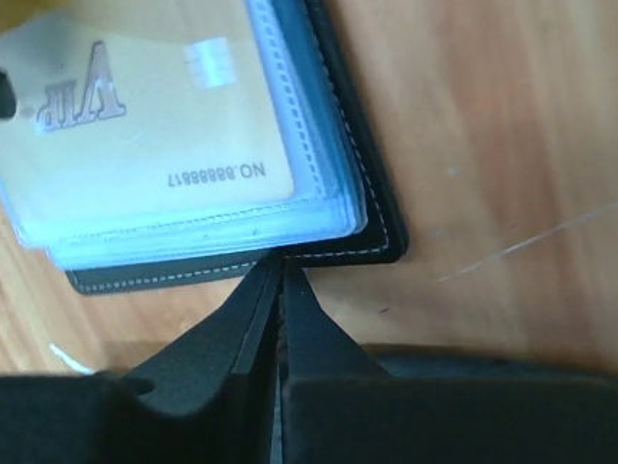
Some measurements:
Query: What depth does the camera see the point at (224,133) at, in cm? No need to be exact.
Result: Looks like 12cm.
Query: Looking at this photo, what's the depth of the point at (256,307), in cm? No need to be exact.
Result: Close to 11cm.
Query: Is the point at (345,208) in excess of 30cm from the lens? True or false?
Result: false
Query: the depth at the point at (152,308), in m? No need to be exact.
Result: Approximately 0.18m.
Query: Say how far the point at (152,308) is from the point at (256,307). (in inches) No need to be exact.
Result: It comes to 3in.
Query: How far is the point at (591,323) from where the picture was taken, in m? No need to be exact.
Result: Close to 0.13m.
